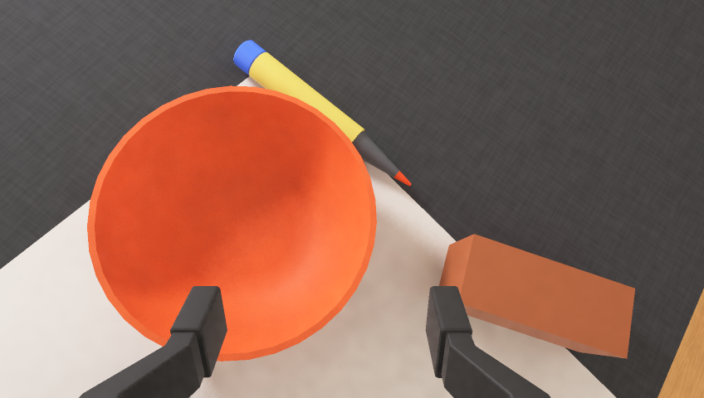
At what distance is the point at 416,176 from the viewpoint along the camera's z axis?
0.26 meters

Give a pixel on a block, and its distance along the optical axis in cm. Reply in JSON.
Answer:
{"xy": [540, 297], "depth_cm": 21.4}

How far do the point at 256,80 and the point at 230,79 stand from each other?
20 millimetres

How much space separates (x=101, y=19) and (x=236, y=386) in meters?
0.23

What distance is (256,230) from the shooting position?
0.774 ft

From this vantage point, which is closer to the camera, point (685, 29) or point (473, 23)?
point (473, 23)

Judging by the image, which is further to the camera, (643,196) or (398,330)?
(643,196)

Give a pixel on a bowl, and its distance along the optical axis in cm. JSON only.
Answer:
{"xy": [233, 217], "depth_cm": 23.6}

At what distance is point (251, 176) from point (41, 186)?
110 mm

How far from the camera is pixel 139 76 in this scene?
10.02 inches

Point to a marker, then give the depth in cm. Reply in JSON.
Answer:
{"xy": [295, 87], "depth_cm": 24.6}

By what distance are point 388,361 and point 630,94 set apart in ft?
0.79

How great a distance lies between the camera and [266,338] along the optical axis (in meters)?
0.20

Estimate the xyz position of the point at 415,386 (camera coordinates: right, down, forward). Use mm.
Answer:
(34, 99, 230)

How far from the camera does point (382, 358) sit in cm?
23.2

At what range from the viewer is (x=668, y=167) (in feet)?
0.94

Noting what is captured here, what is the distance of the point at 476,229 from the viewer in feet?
0.85

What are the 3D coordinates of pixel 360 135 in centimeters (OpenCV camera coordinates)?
(0.5, -3.6, 24.6)

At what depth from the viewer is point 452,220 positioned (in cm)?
25.7

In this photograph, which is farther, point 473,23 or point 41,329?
point 473,23
